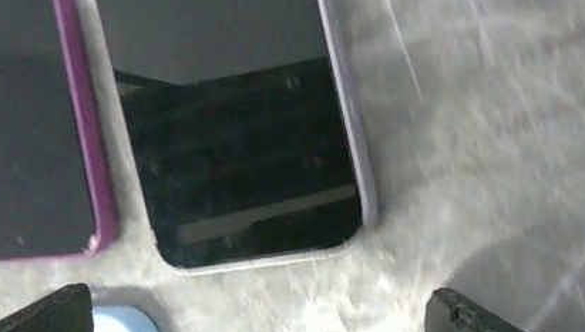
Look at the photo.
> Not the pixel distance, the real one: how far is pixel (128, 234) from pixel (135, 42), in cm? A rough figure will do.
Approx. 6 cm
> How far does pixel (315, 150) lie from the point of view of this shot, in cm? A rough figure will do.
Approx. 15 cm
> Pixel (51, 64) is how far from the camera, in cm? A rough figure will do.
Approx. 20 cm
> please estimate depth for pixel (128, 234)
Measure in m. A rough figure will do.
Approx. 0.20 m
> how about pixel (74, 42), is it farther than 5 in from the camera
Yes
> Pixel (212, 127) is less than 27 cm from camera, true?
Yes
